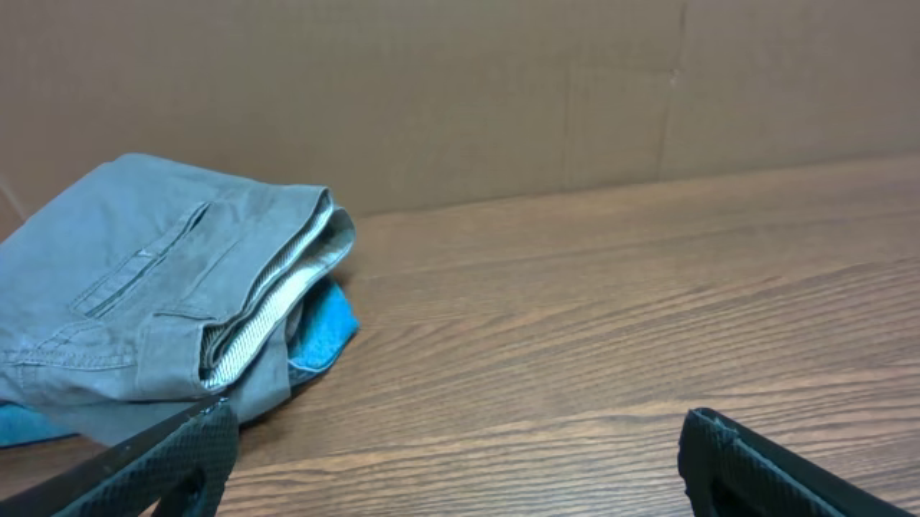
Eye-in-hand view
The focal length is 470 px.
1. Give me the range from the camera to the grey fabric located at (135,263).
33.5 cm
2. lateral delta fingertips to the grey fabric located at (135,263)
23.6 cm left
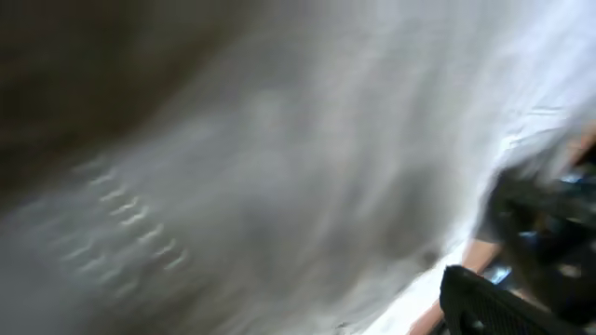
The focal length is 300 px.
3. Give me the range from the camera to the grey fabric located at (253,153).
8.7 cm
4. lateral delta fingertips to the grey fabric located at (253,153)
1.2 cm left
